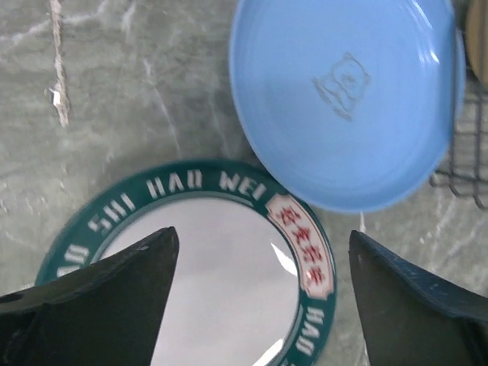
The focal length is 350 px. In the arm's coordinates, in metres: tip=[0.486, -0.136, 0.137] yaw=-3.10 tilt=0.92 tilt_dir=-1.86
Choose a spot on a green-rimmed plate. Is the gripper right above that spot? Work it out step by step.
Green-rimmed plate: at (250, 308)
Going straight down, the gripper lands at: (211, 216)
Offset right in the image ≈ 0.031 m
Offset up in the image ≈ -0.070 m
Image right, in the arm's axes = (cos(yaw), sin(yaw)) = (cos(-3.10), sin(-3.10)) = (-0.999, -0.042)
Image up, in the arm's axes = (-sin(yaw), cos(yaw)) = (0.042, -0.999)
Move = offset right × image right + offset up × image up = 0.031 × (-0.999, -0.042) + (-0.070) × (0.042, -0.999) = (-0.034, 0.069) m
Target = tip + move = (0.486, -0.136) + (-0.034, 0.069) = (0.452, -0.067) m
Length of the move = √((-0.034)² + 0.069²) = 0.077 m
Lined up (within 0.02 m)? 0.077 ≥ 0.02, so no
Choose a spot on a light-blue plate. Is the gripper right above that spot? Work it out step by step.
Light-blue plate: at (347, 66)
Going straight down, the gripper lands at: (211, 216)
Offset right in the image ≈ 0.103 m
Offset up in the image ≈ 0.113 m
Image right, in the arm's axes = (cos(yaw), sin(yaw)) = (cos(-3.10), sin(-3.10)) = (-0.999, -0.042)
Image up, in the arm's axes = (-sin(yaw), cos(yaw)) = (0.042, -0.999)
Move = offset right × image right + offset up × image up = 0.103 × (-0.999, -0.042) + 0.113 × (0.042, -0.999) = (-0.098, -0.117) m
Target = tip + move = (0.486, -0.136) + (-0.098, -0.117) = (0.388, -0.253) m
Length of the move = √((-0.098)² + (-0.117)²) = 0.153 m
Lined up (within 0.02 m)? 0.153 ≥ 0.02, so no
